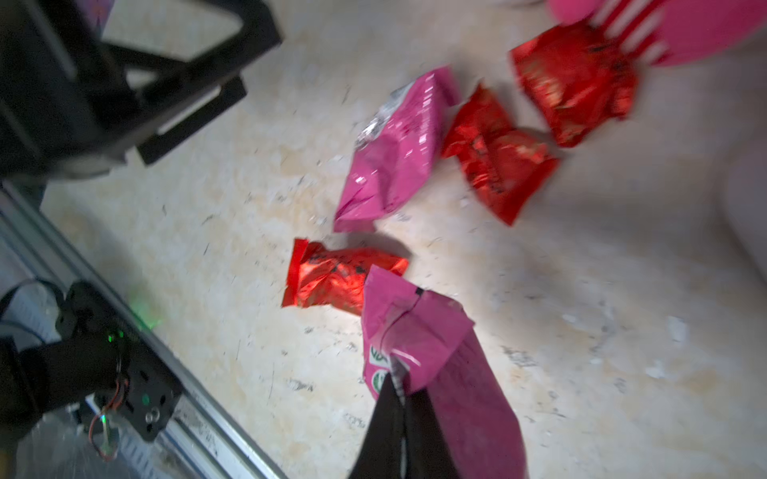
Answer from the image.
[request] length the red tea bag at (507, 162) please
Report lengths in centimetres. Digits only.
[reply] 7.1
